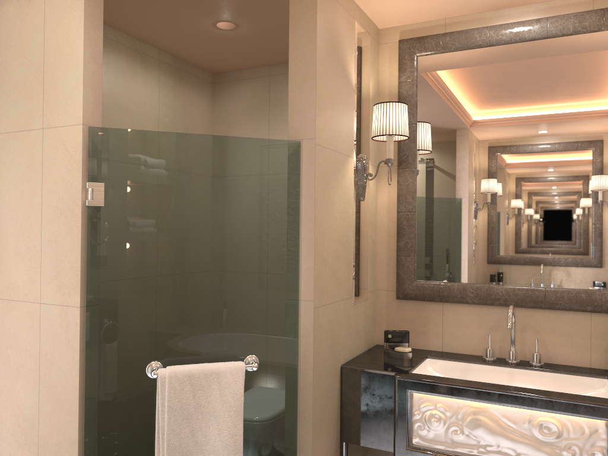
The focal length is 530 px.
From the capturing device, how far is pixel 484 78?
8.19 ft

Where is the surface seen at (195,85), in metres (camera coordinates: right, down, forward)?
(-0.70, -0.91, 3.39)

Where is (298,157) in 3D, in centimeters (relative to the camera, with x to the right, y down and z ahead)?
(-4, -63, 468)

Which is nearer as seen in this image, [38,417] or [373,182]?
[38,417]

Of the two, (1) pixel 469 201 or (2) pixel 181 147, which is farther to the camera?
(2) pixel 181 147

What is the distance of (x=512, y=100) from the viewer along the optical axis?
2.44 m

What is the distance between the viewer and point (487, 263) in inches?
97.7

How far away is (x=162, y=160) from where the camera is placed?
528cm

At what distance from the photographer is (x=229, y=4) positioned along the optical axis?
247 cm

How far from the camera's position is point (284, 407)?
14.4 feet

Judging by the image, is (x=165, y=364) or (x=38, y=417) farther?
(x=165, y=364)

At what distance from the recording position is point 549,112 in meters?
2.37

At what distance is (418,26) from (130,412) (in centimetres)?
388

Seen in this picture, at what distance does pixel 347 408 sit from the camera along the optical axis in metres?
2.27

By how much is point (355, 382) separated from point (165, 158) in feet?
12.1

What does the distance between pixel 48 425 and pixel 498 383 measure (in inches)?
71.9

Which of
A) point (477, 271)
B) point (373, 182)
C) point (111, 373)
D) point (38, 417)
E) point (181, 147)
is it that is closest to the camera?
point (38, 417)

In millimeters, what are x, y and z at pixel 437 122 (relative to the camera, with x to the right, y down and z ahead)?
(656, -522, 2593)

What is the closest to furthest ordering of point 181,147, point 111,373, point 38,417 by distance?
point 38,417
point 111,373
point 181,147

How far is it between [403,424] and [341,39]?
5.36 ft

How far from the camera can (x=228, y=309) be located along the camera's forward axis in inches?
196

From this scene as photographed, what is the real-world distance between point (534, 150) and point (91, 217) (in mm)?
3682

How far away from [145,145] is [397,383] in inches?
156
